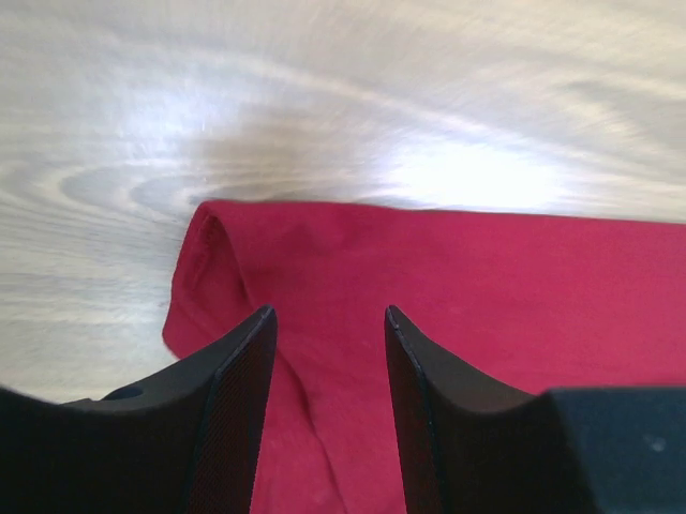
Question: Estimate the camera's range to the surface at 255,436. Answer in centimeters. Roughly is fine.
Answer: 12 centimeters

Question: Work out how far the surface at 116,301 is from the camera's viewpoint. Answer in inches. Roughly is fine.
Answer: 7 inches

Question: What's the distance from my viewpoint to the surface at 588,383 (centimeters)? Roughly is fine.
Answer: 24 centimeters

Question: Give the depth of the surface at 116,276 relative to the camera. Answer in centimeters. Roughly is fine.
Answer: 18 centimeters

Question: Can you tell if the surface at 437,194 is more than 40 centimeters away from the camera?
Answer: no

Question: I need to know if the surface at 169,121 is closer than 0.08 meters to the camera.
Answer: no

